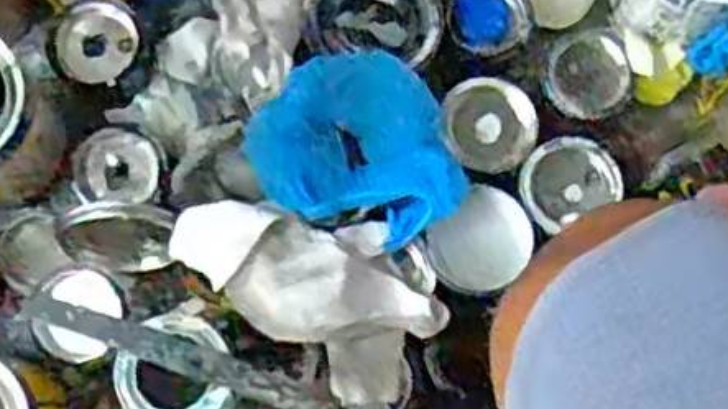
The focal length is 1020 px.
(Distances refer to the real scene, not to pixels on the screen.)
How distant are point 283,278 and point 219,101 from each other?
15.7 centimetres

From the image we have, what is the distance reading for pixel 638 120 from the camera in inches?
32.47

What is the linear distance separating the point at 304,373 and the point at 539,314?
0.42m

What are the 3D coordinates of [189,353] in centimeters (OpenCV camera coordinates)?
(-11.2, 9.6, 65.9)

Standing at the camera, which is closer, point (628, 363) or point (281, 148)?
point (628, 363)

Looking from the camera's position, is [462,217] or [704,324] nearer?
[704,324]

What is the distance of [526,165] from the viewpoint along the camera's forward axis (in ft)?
2.50

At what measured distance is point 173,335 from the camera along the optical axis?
66.3 centimetres

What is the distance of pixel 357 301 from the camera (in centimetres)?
70.7

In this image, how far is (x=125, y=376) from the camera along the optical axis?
2.140 feet

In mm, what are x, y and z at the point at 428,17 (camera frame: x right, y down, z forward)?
(47, -136, 737)

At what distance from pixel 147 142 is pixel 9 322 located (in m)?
0.17

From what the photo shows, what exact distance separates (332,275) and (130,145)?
0.18 m

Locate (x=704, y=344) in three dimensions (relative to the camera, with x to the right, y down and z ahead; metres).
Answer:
(0.112, 0.046, 0.339)

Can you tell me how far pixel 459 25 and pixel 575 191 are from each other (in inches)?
6.14

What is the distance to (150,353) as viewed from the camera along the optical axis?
65.5 centimetres

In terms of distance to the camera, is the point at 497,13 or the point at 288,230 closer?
the point at 288,230

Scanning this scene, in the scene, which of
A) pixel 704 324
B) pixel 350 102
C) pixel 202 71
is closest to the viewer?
pixel 704 324

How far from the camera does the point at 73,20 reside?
0.76 metres

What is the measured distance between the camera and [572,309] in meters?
0.35

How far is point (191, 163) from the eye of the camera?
2.519 feet

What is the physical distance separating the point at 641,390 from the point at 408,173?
359 millimetres

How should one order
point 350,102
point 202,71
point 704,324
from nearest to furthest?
point 704,324 < point 350,102 < point 202,71
